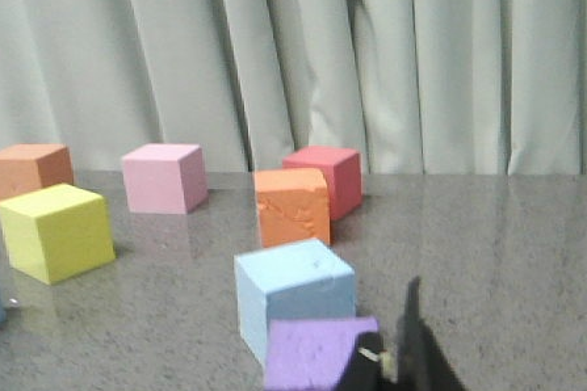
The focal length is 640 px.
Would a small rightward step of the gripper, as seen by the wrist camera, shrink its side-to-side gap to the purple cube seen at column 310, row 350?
No
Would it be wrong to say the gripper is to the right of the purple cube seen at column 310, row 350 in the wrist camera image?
No
